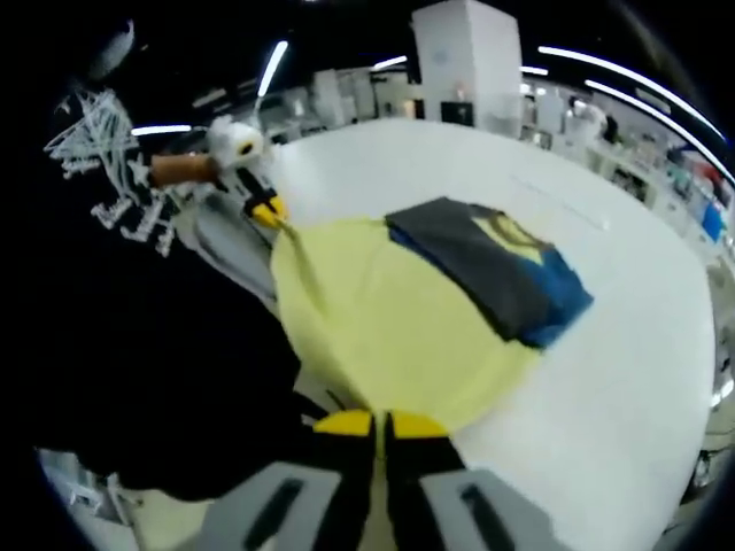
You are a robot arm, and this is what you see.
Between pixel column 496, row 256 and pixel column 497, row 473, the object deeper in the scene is pixel column 496, row 256.
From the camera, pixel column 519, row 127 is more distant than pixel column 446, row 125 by 81.3 cm.
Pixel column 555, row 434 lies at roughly 14.9 cm from the camera.
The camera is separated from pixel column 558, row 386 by 17.9 cm.
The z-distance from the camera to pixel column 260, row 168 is 30.9 cm.
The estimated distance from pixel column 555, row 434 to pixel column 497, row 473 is 6.6 cm.
